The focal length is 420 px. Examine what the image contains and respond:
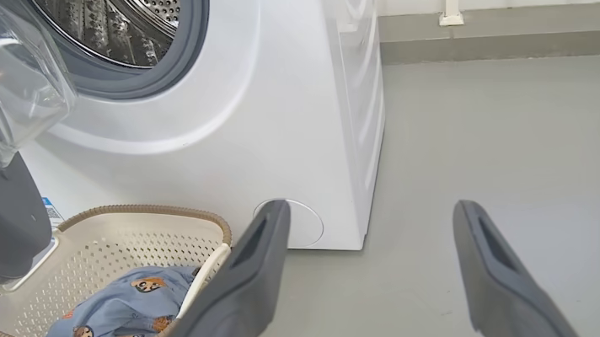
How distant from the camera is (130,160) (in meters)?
0.62

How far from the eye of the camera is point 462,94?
3.202 ft

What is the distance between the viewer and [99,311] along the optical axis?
0.55 m

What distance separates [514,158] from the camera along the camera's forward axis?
752 mm

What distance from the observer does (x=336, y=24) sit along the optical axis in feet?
1.50

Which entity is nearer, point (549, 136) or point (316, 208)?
point (316, 208)

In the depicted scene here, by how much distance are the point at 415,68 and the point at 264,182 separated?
0.73 metres

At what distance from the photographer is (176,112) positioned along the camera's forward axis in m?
0.56

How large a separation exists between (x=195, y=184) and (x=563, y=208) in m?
0.57

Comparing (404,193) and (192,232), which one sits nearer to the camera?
(192,232)

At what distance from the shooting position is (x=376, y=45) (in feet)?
2.44

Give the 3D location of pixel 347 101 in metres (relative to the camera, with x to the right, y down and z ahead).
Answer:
(0.058, -0.083, 0.511)

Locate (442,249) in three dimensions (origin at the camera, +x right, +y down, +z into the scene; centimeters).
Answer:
(21.6, 12.4, 61.9)

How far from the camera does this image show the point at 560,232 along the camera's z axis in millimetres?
597

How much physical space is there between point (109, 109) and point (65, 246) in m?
0.21

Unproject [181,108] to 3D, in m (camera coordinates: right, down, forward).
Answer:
(-0.151, -0.078, 0.558)

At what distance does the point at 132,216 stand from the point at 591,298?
652 millimetres

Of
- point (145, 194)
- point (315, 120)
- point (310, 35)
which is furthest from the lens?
point (145, 194)

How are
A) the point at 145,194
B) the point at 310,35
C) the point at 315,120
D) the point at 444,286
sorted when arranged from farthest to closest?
the point at 145,194
the point at 444,286
the point at 315,120
the point at 310,35

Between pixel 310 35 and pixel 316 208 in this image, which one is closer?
pixel 310 35

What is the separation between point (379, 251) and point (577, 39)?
83.9 centimetres

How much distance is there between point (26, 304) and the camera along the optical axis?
591 millimetres

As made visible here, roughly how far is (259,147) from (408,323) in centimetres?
29.8
